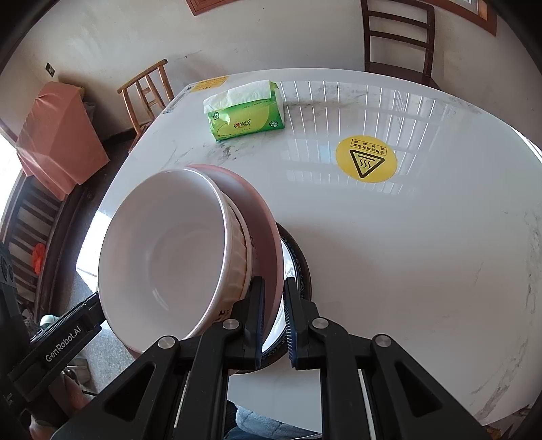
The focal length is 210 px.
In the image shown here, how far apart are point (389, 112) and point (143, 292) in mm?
464

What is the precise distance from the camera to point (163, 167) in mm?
396

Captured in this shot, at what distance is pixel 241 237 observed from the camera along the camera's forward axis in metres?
0.110

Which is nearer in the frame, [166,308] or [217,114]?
[166,308]

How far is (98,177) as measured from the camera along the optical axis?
1.602 metres

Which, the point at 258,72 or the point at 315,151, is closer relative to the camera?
the point at 315,151

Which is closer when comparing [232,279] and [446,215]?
[232,279]

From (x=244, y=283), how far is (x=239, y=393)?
0.645 feet

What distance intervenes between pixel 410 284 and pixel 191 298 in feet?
0.761

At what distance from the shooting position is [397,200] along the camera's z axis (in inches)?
9.58

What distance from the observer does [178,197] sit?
139 millimetres

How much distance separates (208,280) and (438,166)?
35.8cm

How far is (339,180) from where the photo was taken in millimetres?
277

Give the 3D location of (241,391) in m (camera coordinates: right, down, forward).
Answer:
(-0.035, 0.198, 0.198)

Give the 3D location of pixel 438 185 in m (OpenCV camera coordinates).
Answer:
(0.253, -0.067, 0.233)

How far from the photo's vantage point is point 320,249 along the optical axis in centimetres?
24.6

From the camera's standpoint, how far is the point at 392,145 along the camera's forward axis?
0.914ft

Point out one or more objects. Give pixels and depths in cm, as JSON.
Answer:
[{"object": "round yellow warning sticker", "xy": [366, 154], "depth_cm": 28.3}, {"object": "green tissue pack", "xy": [247, 118], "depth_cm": 31.8}]
